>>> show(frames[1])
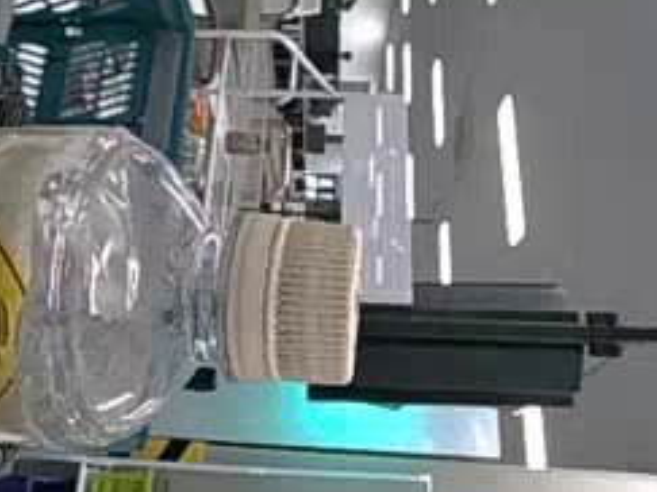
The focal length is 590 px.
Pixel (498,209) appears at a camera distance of 5.25m.
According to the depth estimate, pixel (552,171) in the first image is 4.13m from the camera.
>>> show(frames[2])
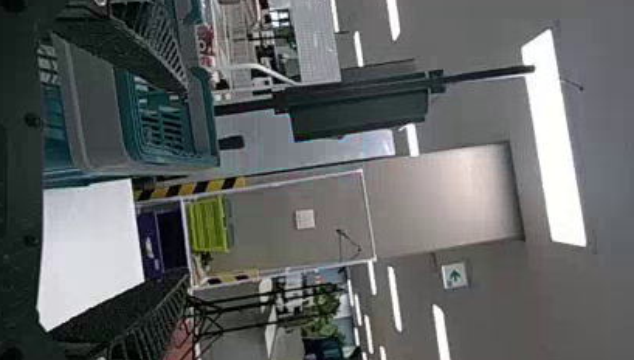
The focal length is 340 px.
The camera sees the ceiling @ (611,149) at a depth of 1.64m.
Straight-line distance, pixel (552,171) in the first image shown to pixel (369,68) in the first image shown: 5.33m.
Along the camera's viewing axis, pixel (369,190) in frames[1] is 1.74m out.
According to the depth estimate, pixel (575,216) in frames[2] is 1.83m from the camera.
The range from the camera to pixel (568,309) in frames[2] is 2.05m.
